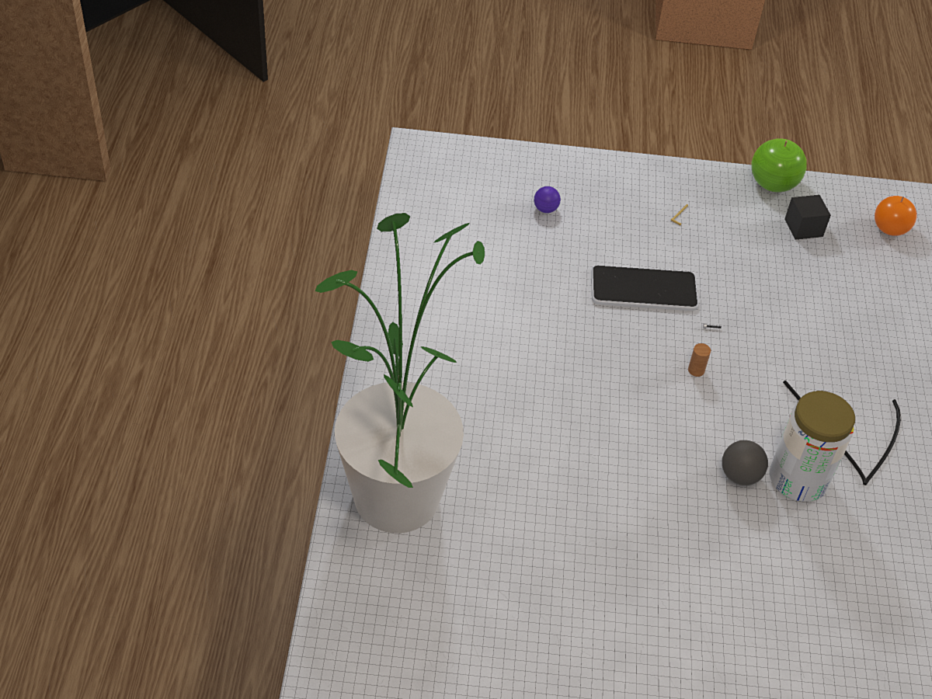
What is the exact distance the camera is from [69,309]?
107.30 inches

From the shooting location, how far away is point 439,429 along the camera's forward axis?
5.092ft

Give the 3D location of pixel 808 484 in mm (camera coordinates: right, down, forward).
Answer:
(418, 165, 1645)

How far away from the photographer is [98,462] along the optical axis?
2483 mm

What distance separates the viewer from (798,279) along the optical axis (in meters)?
1.938

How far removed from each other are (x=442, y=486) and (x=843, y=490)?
0.521 m

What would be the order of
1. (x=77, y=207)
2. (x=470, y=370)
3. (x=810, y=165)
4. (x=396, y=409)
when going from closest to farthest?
(x=396, y=409)
(x=470, y=370)
(x=77, y=207)
(x=810, y=165)

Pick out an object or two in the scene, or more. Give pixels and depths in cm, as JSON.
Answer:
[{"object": "jar", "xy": [812, 446], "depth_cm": 159.3}, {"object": "phone", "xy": [644, 287], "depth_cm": 189.7}]

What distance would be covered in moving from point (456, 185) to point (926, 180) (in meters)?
1.573

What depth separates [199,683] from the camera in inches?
86.87

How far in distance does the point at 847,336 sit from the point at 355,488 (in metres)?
0.750

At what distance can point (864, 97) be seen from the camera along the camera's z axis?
3.343 meters

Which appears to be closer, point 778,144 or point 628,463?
point 628,463

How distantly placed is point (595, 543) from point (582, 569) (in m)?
0.042

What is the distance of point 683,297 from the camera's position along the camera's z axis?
1888 millimetres

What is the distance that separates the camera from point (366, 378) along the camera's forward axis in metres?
1.768

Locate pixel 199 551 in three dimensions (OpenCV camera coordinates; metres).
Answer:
(-0.470, 0.355, 2.371)

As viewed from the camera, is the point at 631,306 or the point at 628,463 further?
the point at 631,306
